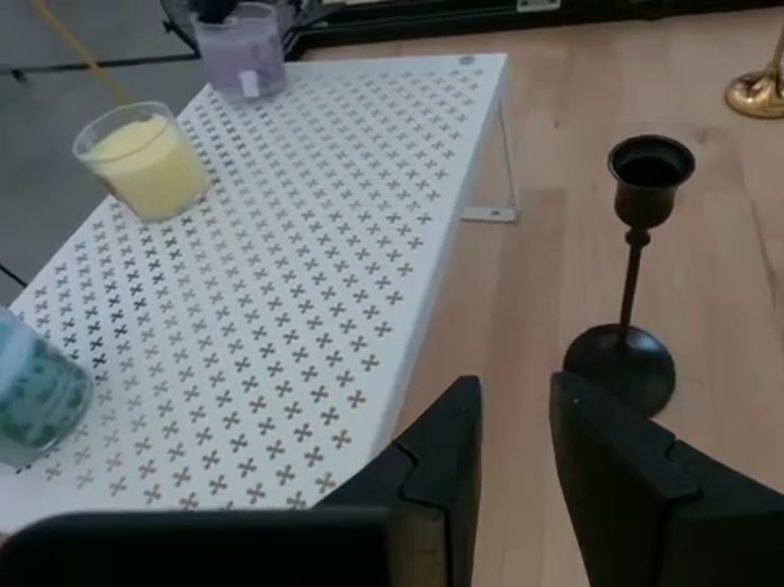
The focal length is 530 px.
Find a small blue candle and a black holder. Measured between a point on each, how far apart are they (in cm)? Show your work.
Small blue candle: pixel (10, 386), depth ~ 18.9 cm
Black holder: pixel (617, 357), depth ~ 33.1 cm
Offset in the image plane ~ 26.0 cm
Depth offset = 33.1 - 18.9 = 14.2 cm
Total distance = sqrt(offset in the image plane**2 + depth offset**2) = sqrt(26.0**2 + 14.2**2) = 29.6 cm
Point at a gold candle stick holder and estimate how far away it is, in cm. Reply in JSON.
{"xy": [768, 95], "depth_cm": 46.7}
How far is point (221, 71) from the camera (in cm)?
32.4
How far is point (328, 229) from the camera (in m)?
0.263
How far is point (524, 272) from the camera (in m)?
0.405
